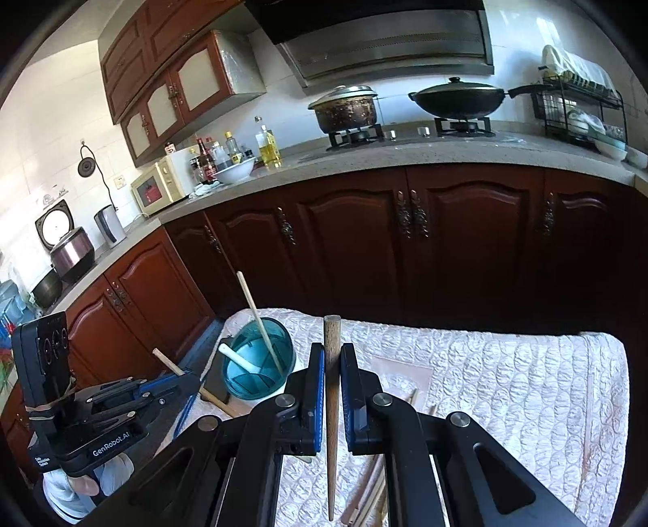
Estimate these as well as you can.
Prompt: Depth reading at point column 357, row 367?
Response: 9.7 cm

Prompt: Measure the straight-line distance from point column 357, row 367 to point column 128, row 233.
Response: 154.1 cm

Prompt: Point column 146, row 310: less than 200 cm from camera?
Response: yes

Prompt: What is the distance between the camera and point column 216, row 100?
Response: 82.0 cm

